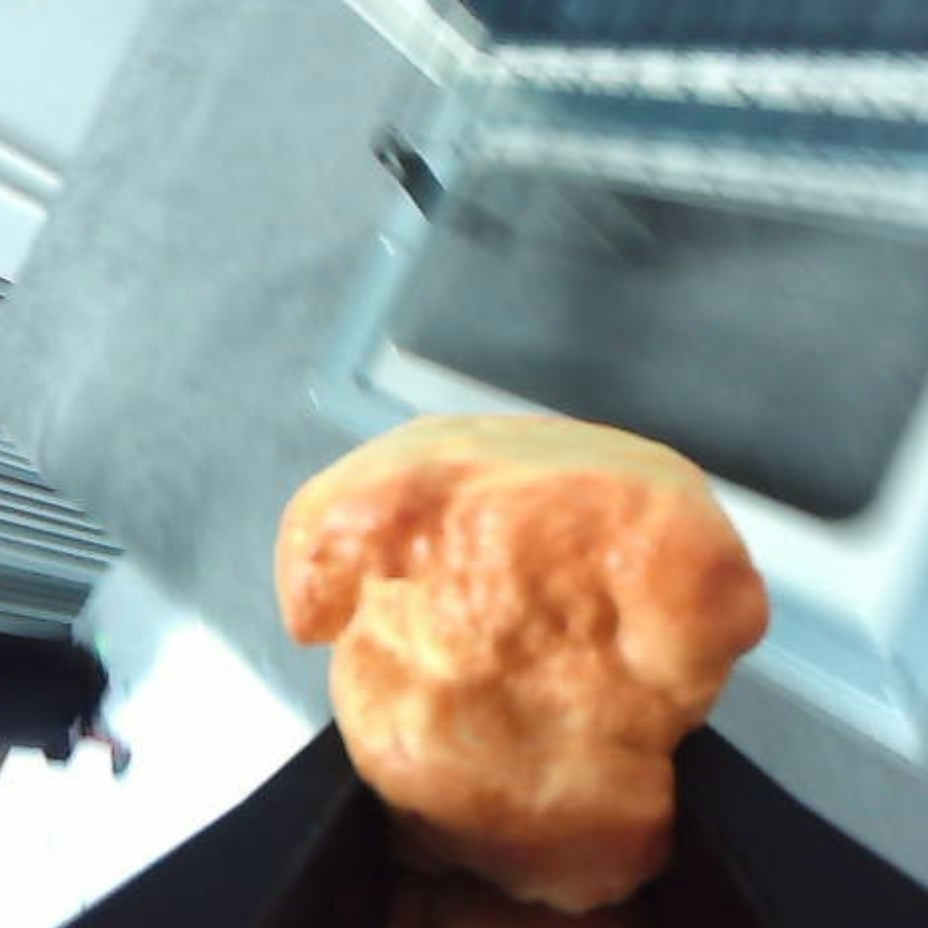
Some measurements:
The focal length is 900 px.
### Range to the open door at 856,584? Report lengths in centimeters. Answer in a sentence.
Judging by eye, the open door at 856,584 is 27.8 centimetres from the camera.

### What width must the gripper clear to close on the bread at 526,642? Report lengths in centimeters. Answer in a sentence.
To fit around the bread at 526,642, the fingers should spread 4.5 centimetres.

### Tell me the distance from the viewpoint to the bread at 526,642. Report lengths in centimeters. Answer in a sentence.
Measured from the camera, the bread at 526,642 is 8.2 centimetres away.

